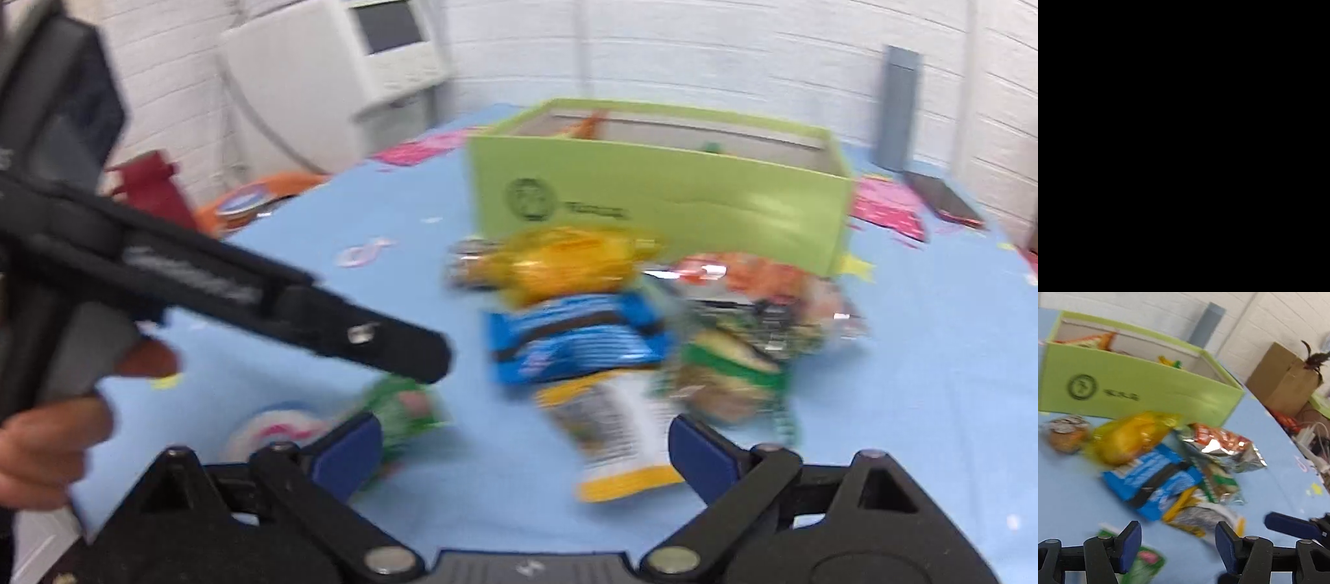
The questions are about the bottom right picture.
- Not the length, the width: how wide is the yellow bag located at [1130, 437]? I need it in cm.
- ~4 centimeters
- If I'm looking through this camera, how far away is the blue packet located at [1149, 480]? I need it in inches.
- ~9 inches
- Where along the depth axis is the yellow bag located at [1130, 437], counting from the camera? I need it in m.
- ~0.24 meters
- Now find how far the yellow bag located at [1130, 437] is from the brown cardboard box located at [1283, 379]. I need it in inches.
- ~33 inches
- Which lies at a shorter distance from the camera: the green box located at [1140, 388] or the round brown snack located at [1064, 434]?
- the round brown snack
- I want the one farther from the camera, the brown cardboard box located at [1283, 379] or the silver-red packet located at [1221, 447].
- the brown cardboard box
